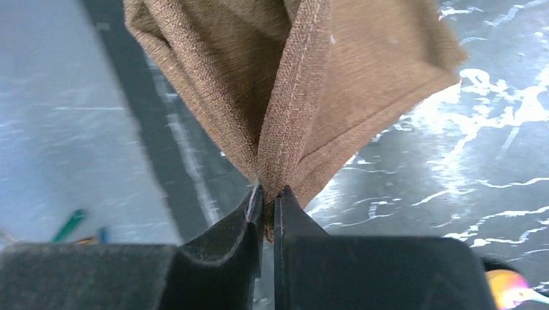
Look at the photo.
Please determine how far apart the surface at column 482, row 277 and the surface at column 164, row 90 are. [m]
~0.346 m
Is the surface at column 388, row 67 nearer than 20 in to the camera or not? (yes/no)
yes
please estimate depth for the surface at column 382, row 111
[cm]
~21.9 cm
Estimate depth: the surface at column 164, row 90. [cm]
~33.8 cm
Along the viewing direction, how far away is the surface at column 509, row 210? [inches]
~10.6 in
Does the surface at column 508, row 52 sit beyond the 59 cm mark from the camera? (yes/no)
no
